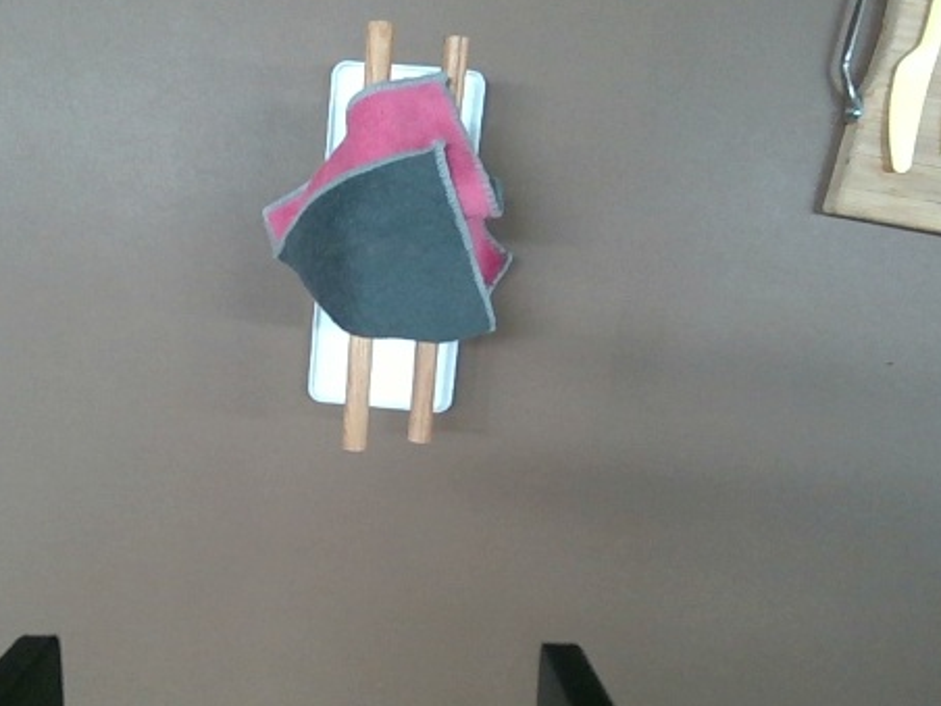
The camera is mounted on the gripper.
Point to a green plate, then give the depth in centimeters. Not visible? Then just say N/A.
N/A
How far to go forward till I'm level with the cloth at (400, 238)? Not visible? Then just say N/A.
Around 28 cm
